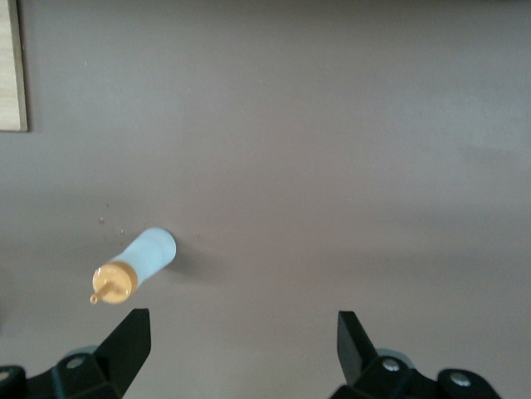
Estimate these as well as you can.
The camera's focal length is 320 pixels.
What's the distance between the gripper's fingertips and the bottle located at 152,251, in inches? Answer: The fingertips are 14.6 inches from the bottle located at 152,251.
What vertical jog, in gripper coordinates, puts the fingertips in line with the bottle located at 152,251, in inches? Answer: The up/down offset of the bottle located at 152,251 from the tool axis, in the gripper frame, is 2.2 inches down.
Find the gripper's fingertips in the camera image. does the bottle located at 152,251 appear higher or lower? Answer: The bottle located at 152,251 is higher in the camera image.
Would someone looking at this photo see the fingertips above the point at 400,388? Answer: Yes.
